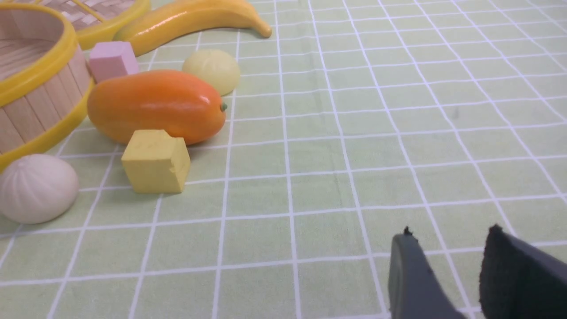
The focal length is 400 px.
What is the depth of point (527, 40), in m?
0.444
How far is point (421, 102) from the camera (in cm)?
37.5
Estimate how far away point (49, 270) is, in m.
0.257
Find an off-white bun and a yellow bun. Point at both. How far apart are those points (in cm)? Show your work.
Off-white bun: at (37, 188), depth ≈ 27.3 cm
Yellow bun: at (212, 71), depth ≈ 37.8 cm
Offset in the image plane ≈ 14.3 cm
Depth offset = 37.8 − 27.3 = 10.5 cm
Total distance = √(offset in the image plane² + depth offset²) = √(14.3² + 10.5²) = 17.7 cm
